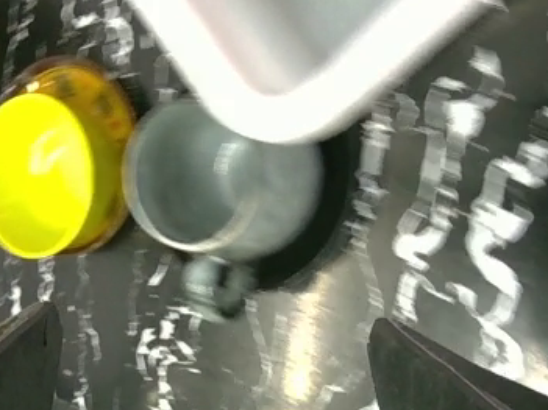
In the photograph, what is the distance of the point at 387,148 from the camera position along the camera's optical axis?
0.364m

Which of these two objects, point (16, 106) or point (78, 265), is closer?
point (16, 106)

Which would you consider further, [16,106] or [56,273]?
[56,273]

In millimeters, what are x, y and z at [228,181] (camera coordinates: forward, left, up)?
(402, 30, 15)

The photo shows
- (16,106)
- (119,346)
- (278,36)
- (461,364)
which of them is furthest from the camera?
(119,346)

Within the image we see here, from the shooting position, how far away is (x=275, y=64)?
0.303m

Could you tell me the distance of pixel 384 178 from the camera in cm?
36.5

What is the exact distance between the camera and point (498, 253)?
13.40 inches

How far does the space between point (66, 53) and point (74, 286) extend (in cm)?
18.1

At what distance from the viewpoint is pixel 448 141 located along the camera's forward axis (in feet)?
1.149

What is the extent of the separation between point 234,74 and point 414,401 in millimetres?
186

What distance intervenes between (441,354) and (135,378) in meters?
0.376

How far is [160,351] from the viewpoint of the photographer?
43.7cm

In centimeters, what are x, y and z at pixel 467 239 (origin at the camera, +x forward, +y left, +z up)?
(34.7, -10.6, -1.9)

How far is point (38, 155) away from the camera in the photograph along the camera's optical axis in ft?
1.478

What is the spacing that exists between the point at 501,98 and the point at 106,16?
27.8 centimetres

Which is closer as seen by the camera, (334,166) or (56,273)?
(334,166)

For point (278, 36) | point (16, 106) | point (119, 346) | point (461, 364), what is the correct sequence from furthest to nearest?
point (119, 346) → point (16, 106) → point (278, 36) → point (461, 364)

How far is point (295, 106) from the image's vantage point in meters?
0.253

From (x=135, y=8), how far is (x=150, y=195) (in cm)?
17.1

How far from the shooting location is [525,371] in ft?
1.101

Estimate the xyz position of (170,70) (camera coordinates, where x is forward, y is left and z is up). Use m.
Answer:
(0.426, 0.072, 0.092)

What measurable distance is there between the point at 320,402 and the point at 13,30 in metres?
0.376
